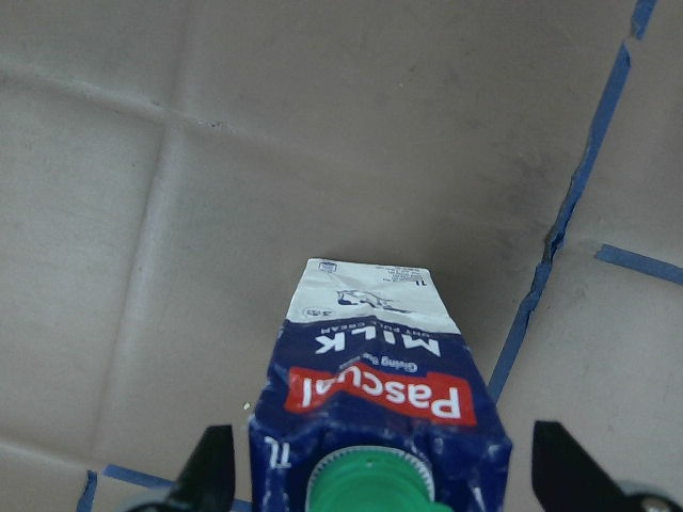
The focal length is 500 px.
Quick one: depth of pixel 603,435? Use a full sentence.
From the lens, pixel 603,435 is about 0.327m away.
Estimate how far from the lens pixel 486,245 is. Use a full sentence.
Pixel 486,245 has a depth from the camera of 0.302m.
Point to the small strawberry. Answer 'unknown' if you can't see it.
unknown
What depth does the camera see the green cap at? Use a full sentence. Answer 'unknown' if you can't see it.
The estimated depth of the green cap from the camera is 0.119m.
